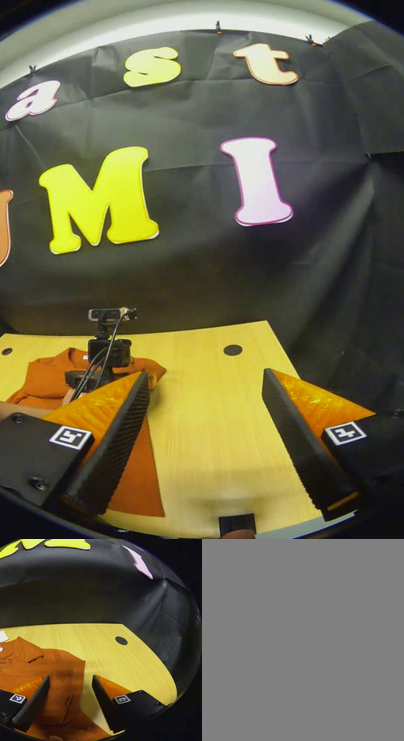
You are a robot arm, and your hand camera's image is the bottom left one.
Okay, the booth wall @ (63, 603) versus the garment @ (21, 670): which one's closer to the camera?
The garment.
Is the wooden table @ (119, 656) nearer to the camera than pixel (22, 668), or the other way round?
Pixel (22, 668).
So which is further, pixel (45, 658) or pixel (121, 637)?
Pixel (121, 637).
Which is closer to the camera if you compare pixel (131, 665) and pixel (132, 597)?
Pixel (131, 665).
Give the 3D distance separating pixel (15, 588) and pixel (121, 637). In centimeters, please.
44.7 cm.
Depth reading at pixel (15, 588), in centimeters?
12.7 cm.
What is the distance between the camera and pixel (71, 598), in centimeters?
25.9 cm.
